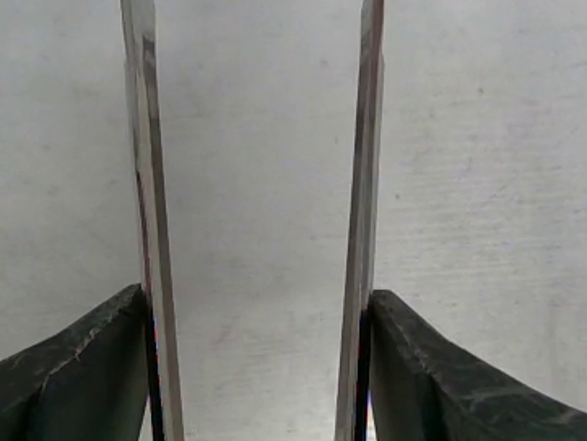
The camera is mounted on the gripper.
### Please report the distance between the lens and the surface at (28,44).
29.8 centimetres

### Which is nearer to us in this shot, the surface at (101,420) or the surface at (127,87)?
The surface at (101,420)

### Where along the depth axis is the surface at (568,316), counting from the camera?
28.9 centimetres

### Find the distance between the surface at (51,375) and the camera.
9.0 centimetres

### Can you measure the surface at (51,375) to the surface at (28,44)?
25.0 centimetres

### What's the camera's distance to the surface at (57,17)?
29.9 centimetres

